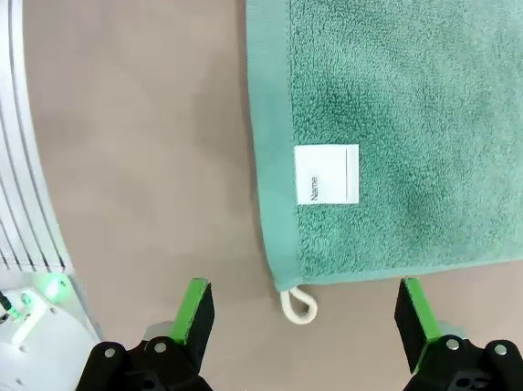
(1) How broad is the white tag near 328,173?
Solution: approx. 3.1 centimetres
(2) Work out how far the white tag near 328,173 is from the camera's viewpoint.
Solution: approx. 16.3 centimetres
